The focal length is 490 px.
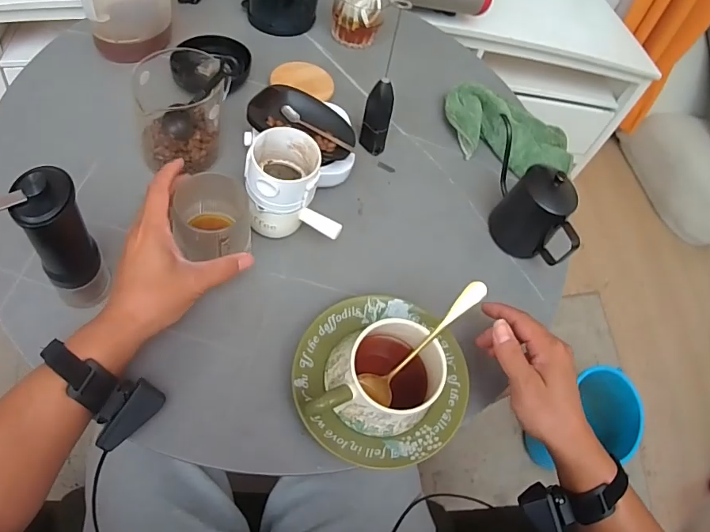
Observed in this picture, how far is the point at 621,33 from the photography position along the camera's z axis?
3.866 feet

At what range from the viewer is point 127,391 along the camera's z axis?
13.99 inches

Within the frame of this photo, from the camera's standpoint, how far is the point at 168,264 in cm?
37.2

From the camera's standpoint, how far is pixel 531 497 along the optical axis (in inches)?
15.27

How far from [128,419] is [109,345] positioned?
0.067m

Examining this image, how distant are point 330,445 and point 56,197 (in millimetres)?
292

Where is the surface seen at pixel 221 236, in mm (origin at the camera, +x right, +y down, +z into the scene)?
(-118, -25, 422)

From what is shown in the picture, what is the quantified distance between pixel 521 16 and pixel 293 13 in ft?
2.329

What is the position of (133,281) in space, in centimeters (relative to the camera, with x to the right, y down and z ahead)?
(-17.5, 1.6, 36.1)

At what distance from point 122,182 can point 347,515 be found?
0.451m

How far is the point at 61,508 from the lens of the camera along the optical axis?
20.24 inches

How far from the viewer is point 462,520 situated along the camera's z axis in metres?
0.671

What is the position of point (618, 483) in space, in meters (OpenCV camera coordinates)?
(0.239, 0.202, 0.362)

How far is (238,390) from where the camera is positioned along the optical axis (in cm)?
42.1

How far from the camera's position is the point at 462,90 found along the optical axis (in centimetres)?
62.8

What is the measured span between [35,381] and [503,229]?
0.497 m

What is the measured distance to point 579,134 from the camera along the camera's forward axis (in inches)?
53.09
